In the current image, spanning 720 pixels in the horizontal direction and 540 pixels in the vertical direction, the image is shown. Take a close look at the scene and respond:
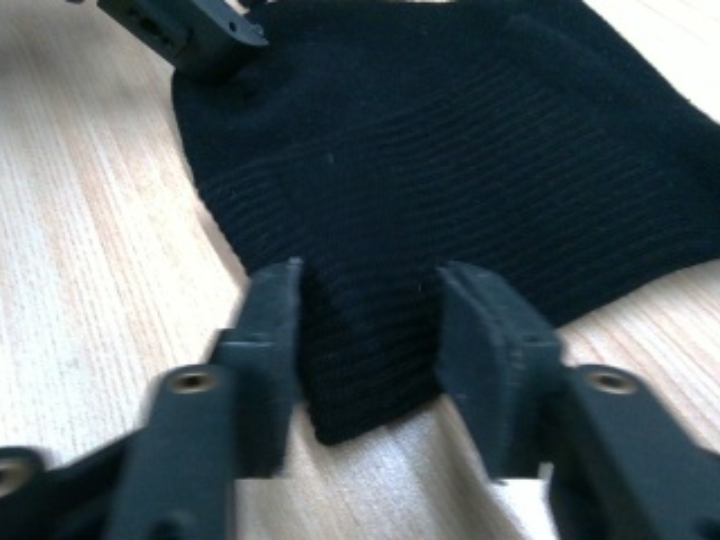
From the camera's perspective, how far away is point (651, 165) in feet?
0.423

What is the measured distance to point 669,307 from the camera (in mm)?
120

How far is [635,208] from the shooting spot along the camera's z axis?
4.91 inches

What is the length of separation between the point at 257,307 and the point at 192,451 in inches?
1.17

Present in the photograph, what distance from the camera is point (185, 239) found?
0.128 meters

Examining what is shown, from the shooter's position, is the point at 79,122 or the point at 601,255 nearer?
the point at 601,255

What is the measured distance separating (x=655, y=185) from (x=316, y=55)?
0.105 m

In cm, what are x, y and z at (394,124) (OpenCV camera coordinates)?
(0.9, -3.8, 12.9)

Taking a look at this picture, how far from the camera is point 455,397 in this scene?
85 millimetres

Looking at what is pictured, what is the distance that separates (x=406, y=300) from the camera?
0.096 m

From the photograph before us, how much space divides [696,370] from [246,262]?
0.334 ft

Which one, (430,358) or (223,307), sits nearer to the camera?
(430,358)

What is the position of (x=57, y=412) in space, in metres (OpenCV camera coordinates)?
(-0.068, 0.032, 0.105)

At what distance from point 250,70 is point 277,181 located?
0.203 ft

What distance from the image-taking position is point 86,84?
6.20 inches

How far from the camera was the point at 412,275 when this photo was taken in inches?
3.89

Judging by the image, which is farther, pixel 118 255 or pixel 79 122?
pixel 79 122

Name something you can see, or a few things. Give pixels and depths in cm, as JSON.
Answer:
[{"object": "sock", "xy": [484, 145], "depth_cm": 11.9}]
